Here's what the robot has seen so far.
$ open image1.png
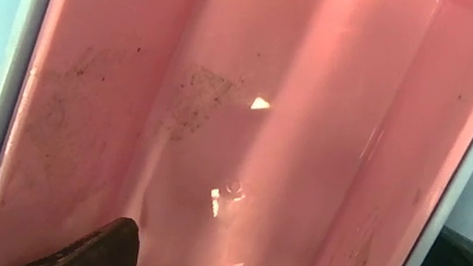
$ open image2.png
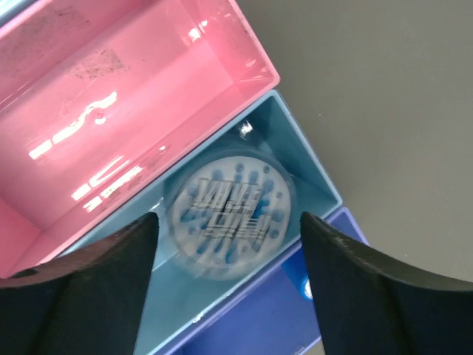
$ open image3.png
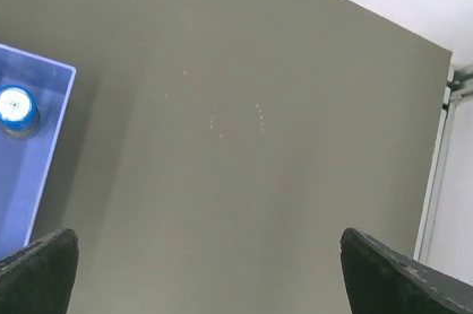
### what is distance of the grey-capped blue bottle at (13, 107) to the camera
300 mm

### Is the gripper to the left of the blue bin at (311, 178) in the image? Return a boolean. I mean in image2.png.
True

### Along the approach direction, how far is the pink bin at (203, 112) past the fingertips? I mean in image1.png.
31 mm

